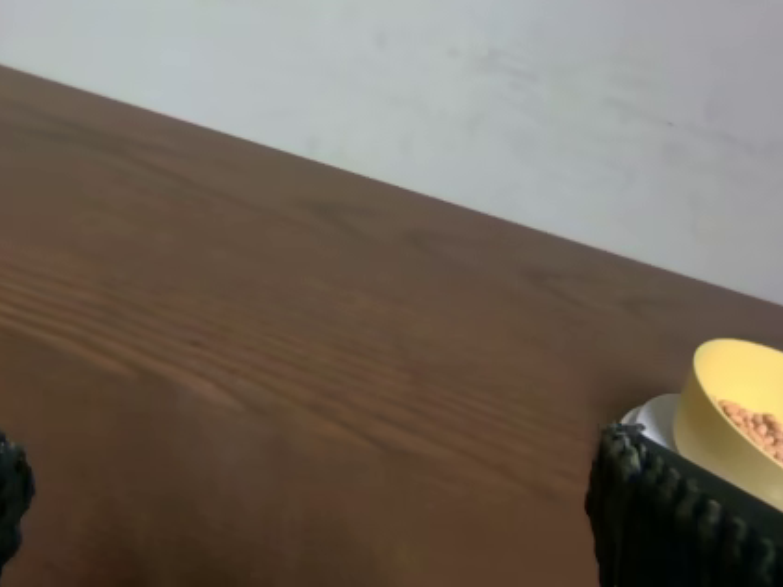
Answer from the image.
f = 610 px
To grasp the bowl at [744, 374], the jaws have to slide right.
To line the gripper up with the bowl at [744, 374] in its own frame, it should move 24.5 centimeters right and 13.8 centimeters down.
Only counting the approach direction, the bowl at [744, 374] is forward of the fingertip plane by 20.4 centimeters.
